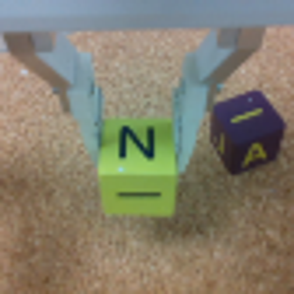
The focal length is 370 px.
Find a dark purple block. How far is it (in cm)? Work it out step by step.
Pixel: (246, 138)
Opposite edges: (234, 100), (259, 162)
Size in the image = sqrt((259 - 234)^2 + (162 - 100)^2) = 67 px
Actual size: about 4.3 cm
Depth = focal length * actual size / size in the image = 370 * 4.3 / 67 = 23.7 cm
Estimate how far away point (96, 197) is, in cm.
24.6
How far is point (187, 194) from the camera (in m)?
0.241
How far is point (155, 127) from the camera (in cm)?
18.9
